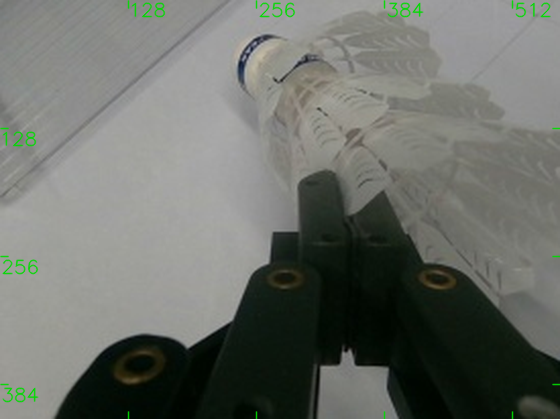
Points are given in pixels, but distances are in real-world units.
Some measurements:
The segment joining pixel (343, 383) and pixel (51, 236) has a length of one hundred thirty-seven millimetres.
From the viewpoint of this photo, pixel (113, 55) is two hundred twenty-nine millimetres away.
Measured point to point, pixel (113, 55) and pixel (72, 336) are one hundred forty millimetres apart.
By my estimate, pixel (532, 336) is one hundred twenty millimetres from the camera.
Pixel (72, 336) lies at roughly one hundred sixty-nine millimetres from the camera.
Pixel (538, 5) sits one hundred sixty-two millimetres from the camera.
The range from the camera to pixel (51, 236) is one hundred ninety-three millimetres.
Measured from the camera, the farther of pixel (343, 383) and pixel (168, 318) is pixel (168, 318).
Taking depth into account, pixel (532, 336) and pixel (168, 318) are one hundred sixteen millimetres apart.
